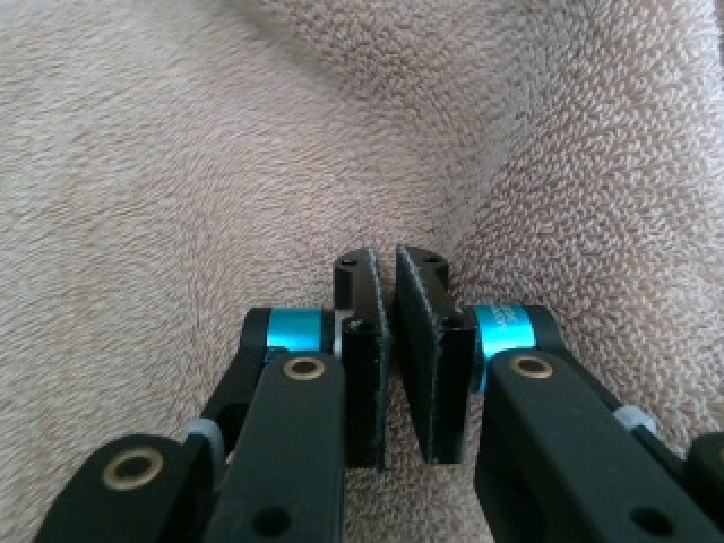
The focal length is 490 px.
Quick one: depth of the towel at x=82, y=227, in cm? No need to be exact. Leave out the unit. 15
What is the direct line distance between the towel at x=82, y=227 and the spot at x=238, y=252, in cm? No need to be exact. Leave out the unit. 5
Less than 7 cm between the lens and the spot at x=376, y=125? Nope.
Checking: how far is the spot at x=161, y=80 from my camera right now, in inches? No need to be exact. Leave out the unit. 6
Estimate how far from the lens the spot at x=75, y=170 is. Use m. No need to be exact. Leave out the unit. 0.15
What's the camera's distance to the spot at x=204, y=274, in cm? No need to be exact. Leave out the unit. 14
